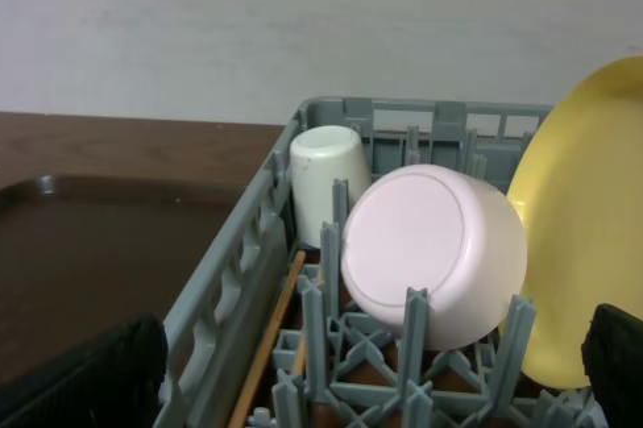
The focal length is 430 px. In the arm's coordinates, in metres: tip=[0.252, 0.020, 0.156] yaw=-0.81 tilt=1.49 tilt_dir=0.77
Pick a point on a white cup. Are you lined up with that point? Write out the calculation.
White cup: pixel (434, 229)
Spot straight below the gripper: below the image
Offset right in the image: about 0.036 m
Offset up in the image: about 0.133 m
Image right, in the arm's axes = (cos(yaw), sin(yaw)) = (cos(-0.81), sin(-0.81)) = (0.689, -0.724)
Image up, in the arm's axes = (-sin(yaw), cos(yaw)) = (0.724, 0.689)
Move = offset right * image right + offset up * image up = 0.036 * (0.689, -0.724) + 0.133 * (0.724, 0.689) = (0.121, 0.066) m
Goal = tip + move = (0.252, 0.020) + (0.121, 0.066) = (0.373, 0.086) m
Distance to move = sqrt(0.121^2 + 0.066^2) = 0.138 m
Lined up (within 0.02 m)? 0.138 >= 0.02, so no
